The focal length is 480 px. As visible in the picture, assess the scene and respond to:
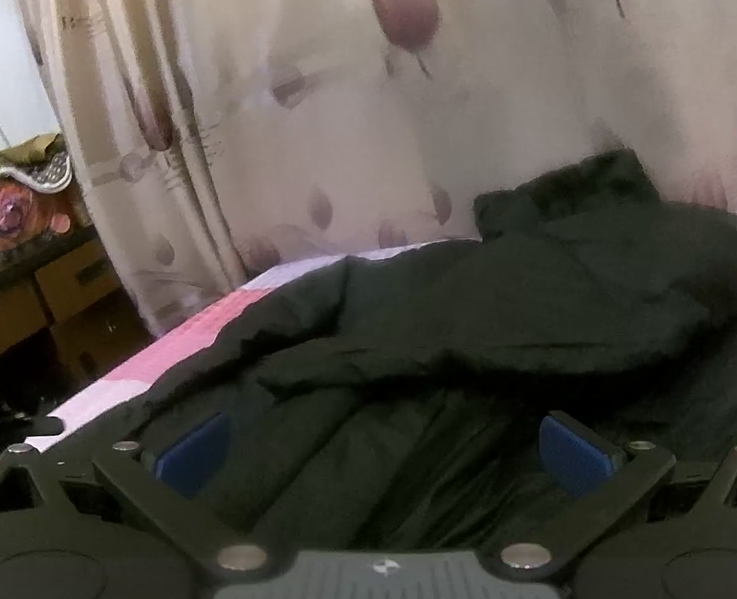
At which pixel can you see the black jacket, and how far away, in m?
(520, 335), 0.274 m

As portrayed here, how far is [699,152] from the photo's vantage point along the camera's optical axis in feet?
1.560

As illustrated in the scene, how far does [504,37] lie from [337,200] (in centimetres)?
41.0

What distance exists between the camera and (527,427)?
0.265m

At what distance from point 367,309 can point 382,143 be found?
36.0cm

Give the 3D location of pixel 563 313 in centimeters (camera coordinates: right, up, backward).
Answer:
(11.8, -0.8, -27.7)

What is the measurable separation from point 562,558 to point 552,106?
0.619 metres

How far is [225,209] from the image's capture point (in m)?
0.895

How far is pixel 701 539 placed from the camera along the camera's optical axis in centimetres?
5.0

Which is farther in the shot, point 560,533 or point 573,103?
point 573,103

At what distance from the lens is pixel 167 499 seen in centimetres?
6.9

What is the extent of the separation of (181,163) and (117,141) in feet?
1.096

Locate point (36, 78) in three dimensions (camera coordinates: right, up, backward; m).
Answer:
(-1.053, 0.694, -1.141)

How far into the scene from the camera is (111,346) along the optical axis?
1.097 meters

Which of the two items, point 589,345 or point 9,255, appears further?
point 9,255

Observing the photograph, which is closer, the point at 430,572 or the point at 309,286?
the point at 430,572

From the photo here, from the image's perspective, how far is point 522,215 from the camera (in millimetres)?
570

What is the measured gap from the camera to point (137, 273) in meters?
1.117
